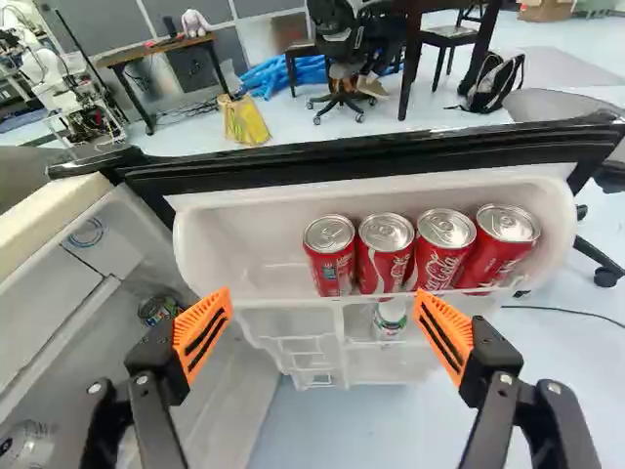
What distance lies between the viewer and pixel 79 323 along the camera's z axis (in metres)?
0.297

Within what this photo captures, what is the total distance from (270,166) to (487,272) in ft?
0.801

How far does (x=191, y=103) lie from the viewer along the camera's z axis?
2800mm

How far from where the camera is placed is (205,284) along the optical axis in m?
0.254

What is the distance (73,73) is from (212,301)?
3.239m

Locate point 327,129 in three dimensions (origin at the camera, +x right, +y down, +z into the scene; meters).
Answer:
(0.042, -0.998, 2.036)

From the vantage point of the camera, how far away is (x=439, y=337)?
0.143 m

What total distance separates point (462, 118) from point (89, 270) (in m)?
2.409

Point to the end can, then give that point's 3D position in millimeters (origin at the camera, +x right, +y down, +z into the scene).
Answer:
[330,257], at (8, 13, 228)

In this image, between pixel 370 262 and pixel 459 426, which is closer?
pixel 370 262

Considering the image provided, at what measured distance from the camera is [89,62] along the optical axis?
2069mm

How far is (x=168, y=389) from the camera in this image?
0.111 metres

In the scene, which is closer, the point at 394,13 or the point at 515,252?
the point at 515,252

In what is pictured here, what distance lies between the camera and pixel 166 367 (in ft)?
0.360

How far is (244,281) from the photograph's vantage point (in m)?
0.325

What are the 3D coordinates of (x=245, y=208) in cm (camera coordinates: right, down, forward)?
(-8.4, -3.8, 25.4)

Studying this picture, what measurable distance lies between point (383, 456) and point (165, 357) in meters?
0.786

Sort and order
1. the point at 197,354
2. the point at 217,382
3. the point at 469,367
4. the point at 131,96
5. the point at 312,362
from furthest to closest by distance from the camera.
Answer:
1. the point at 131,96
2. the point at 217,382
3. the point at 312,362
4. the point at 197,354
5. the point at 469,367

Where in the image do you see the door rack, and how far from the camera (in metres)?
[255,263], 0.333 metres
